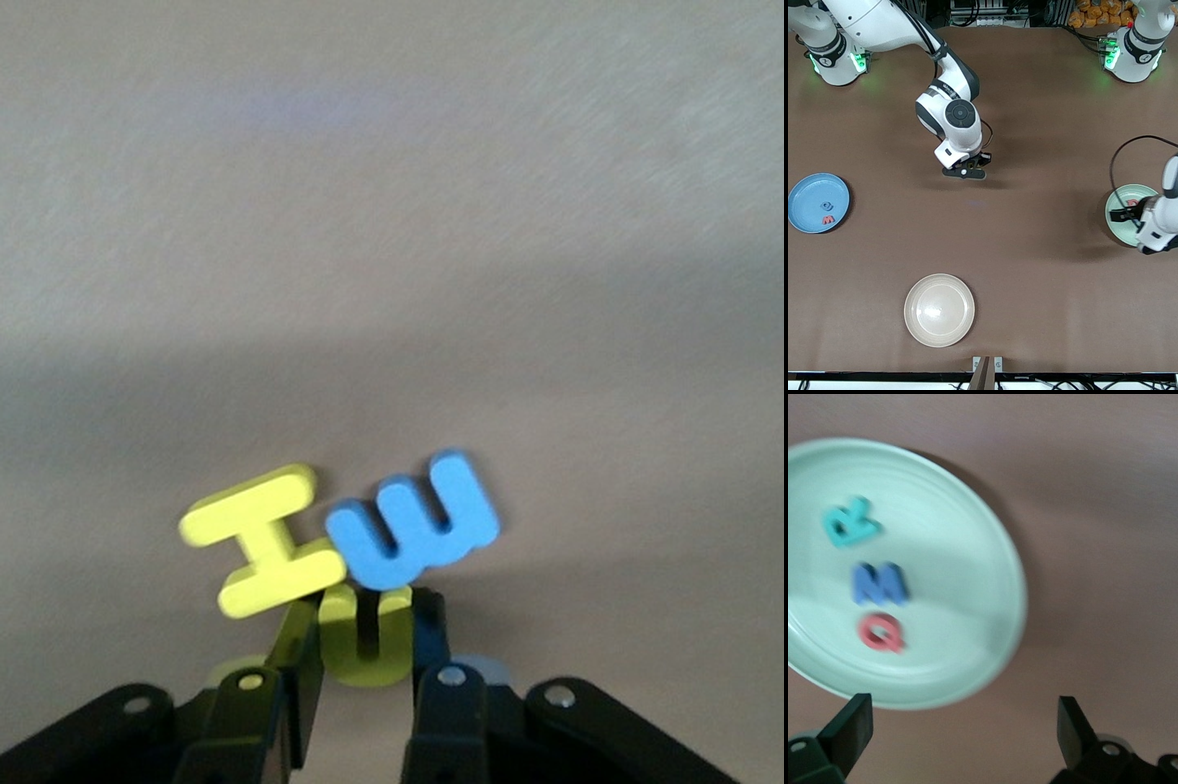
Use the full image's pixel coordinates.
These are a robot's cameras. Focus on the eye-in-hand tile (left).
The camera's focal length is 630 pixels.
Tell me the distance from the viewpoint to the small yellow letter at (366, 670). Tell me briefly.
The camera is 5.9 in from the small yellow letter at (366, 670).
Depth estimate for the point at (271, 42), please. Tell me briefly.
Its depth is about 5.4 in.
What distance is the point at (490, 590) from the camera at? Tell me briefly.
That's 6.3 in.
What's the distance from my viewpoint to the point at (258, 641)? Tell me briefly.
Maybe 6.4 in.
